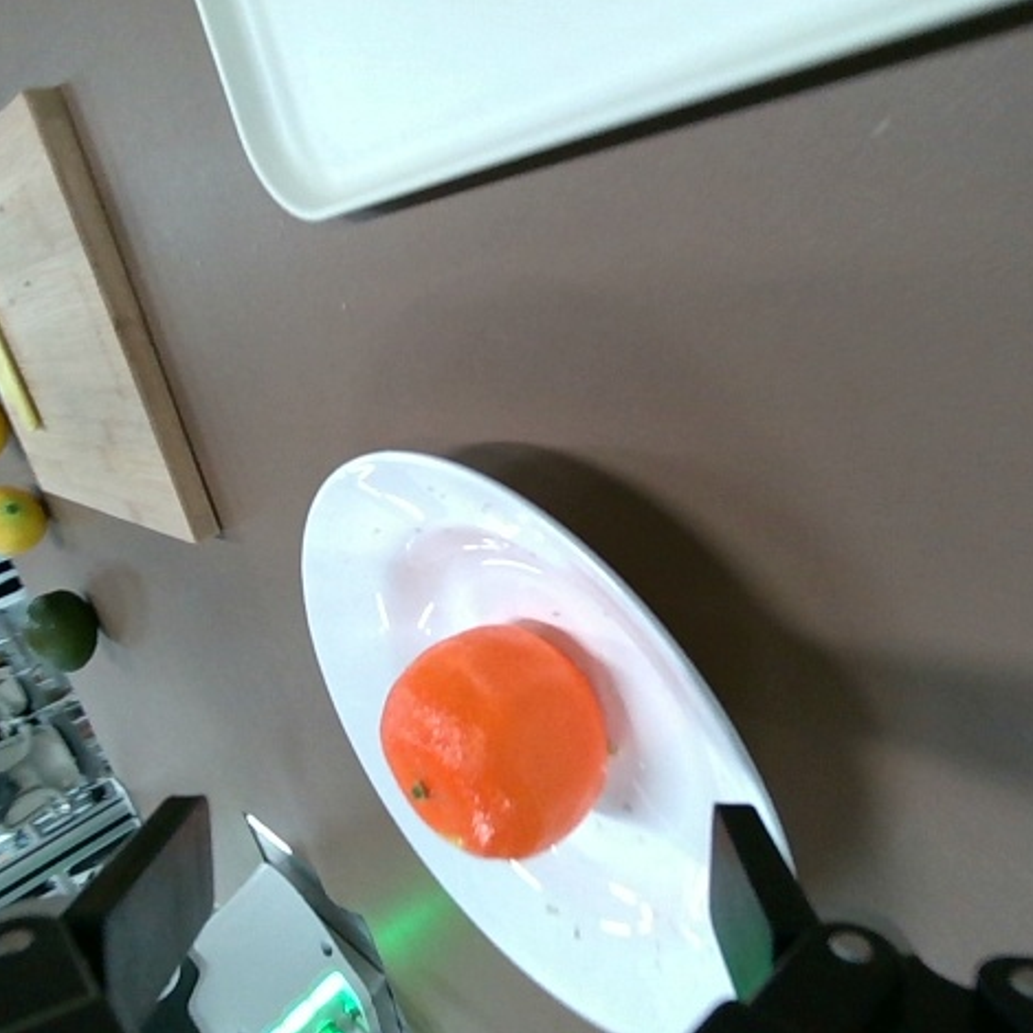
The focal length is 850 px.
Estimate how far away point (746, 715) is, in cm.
24.0
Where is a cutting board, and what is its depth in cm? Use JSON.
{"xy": [110, 451], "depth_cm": 52.1}
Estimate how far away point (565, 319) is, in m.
0.229
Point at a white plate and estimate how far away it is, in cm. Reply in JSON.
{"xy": [423, 550], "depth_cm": 29.4}
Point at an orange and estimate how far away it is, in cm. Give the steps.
Pixel: (491, 722)
Opposite edges: (448, 641), (550, 845)
Apparent span = √((550 - 448)² + (845 - 641)²) = 228 px
Actual span ≈ 6.7 cm
Distance = focal length × actual span / apparent span = 850 × 6.7 / 228 = 25.0 cm
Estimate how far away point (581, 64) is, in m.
0.191
